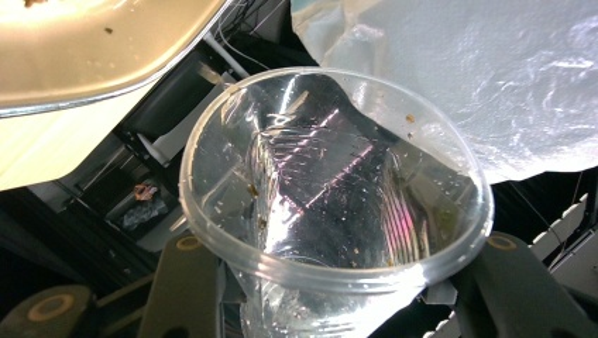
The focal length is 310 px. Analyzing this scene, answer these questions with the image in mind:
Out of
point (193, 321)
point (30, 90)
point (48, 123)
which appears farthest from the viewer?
point (48, 123)

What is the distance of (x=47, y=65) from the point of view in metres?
0.232

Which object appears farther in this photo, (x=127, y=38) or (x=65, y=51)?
(x=127, y=38)

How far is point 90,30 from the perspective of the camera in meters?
0.244

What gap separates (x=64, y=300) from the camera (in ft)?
0.194

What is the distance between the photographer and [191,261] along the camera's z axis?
0.068m

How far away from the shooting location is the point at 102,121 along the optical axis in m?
0.342

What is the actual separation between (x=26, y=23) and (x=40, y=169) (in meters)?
0.167

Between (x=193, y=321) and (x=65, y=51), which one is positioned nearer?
(x=193, y=321)

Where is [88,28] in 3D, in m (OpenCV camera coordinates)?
(-0.167, -0.111, 0.242)

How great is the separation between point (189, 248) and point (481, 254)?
0.219 feet

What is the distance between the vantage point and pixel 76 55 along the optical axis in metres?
0.250

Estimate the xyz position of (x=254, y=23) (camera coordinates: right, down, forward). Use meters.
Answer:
(-0.318, -1.057, 2.215)

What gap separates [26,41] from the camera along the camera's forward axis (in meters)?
0.206

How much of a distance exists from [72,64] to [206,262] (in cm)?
27.1

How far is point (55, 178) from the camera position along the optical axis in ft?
1.112

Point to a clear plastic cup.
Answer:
[336,204]

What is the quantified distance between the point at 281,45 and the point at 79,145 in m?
2.015
